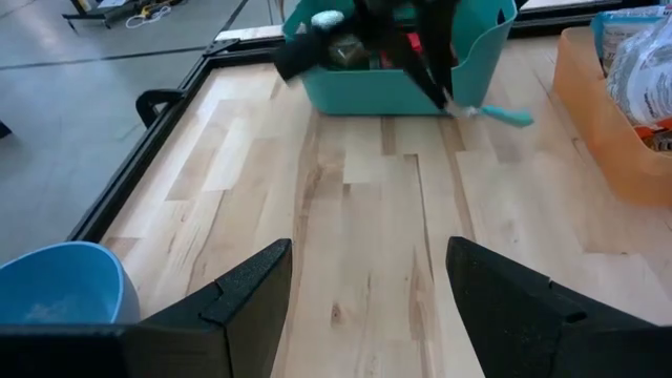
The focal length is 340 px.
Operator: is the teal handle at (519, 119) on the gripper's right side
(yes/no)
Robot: yes
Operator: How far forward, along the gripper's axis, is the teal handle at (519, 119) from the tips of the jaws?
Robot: roughly 325 mm
